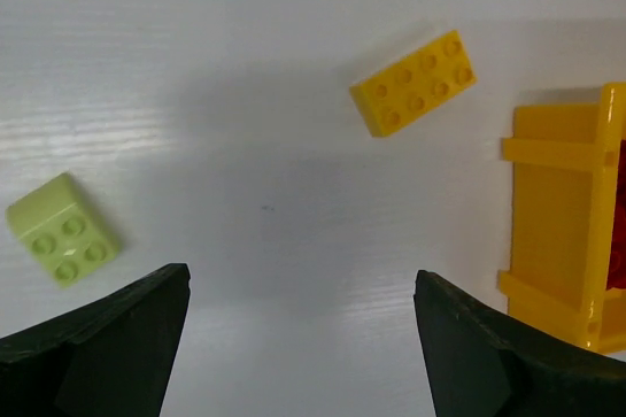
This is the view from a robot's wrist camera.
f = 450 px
> aligned with the yellow brick at pixel (402,92) within 0.03 meters? Write 1 for yes and 0 for no.
0
> Looking down the gripper's axis, how far ahead of the tips is the yellow brick at pixel (402,92)? Report lengths in m.
0.127
